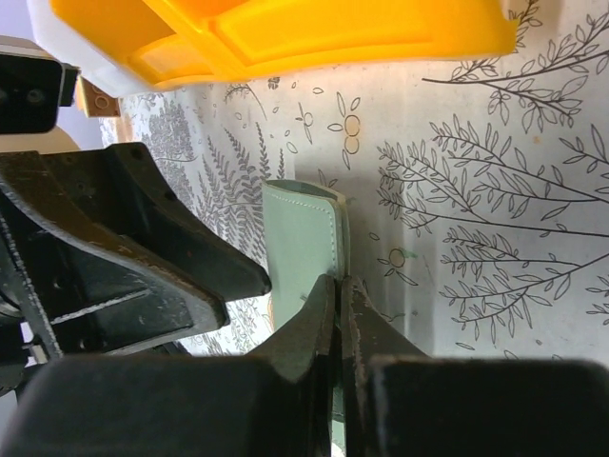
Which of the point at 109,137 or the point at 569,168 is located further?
the point at 109,137

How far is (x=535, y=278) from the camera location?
0.389 feet

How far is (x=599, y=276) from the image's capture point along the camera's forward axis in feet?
0.339

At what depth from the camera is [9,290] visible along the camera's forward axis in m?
0.231

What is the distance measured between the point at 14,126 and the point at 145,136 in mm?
209

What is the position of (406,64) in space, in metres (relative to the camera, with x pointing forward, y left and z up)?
(0.144, -0.037, 0.059)

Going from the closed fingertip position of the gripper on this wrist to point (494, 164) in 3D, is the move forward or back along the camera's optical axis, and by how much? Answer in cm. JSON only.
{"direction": "back", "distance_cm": 2.5}

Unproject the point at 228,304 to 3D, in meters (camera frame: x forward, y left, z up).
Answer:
(0.326, 0.058, -0.059)

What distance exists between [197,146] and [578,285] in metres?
0.273

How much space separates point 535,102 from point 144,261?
15.5 centimetres

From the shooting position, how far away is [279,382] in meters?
0.038

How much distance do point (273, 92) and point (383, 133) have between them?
0.083 meters

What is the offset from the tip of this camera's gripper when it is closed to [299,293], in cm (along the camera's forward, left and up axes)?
(1.9, 1.5, -0.6)

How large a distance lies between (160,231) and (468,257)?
0.509 ft

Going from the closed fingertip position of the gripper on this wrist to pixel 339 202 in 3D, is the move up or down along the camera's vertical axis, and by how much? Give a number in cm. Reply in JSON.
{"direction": "up", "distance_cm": 2.9}

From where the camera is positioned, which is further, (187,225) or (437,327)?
(187,225)

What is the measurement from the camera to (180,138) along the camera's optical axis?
1.134 ft

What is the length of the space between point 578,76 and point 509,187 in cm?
3.5

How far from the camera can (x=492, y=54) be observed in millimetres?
91

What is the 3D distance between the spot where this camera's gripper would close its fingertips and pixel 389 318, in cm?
4.2

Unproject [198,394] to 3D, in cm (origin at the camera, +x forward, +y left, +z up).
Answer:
(3.2, 0.8, -1.3)

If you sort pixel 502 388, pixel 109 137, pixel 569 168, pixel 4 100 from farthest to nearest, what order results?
pixel 109 137, pixel 4 100, pixel 569 168, pixel 502 388

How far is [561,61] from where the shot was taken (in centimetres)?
10.2

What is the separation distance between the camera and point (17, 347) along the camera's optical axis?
28.5 cm

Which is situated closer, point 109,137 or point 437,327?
point 437,327

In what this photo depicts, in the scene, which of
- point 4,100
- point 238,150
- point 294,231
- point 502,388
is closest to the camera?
point 502,388

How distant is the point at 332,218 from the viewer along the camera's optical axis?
0.450 feet
